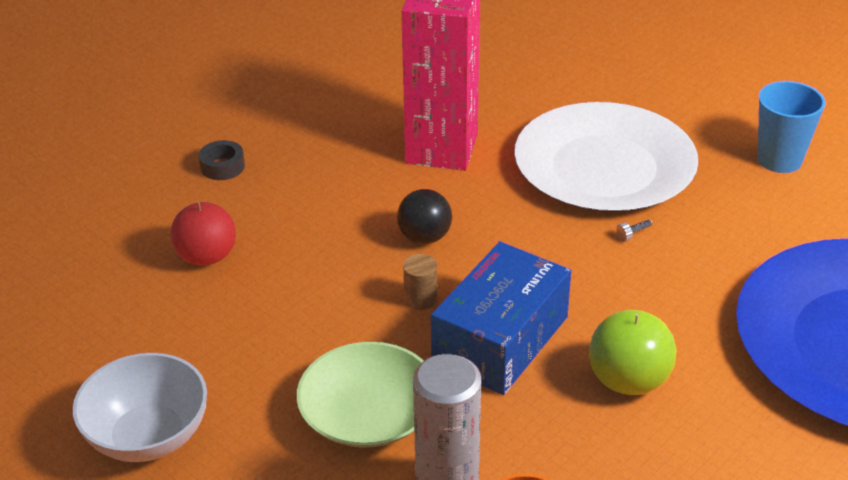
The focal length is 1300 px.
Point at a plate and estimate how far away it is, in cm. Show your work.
Location: (606, 156)
Opposite edges: (516, 156), (697, 156)
Apparent size = 697 - 516 = 181 px
Real size ≈ 19.7 cm
Depth = focal length × real size / apparent size = 1300 × 19.7 / 181 = 141.5 cm
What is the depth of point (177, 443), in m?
1.090
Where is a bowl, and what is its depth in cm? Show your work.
Location: (140, 406)
Opposite edges: (73, 407), (205, 407)
Apparent size = 205 - 73 = 132 px
Real size ≈ 11.2 cm
Depth = focal length × real size / apparent size = 1300 × 11.2 / 132 = 110.3 cm
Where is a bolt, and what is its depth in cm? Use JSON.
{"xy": [628, 230], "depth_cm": 132.4}
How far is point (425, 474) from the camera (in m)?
1.054
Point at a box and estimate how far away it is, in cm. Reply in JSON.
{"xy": [440, 81], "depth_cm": 136.2}
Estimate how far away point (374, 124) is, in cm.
150.2
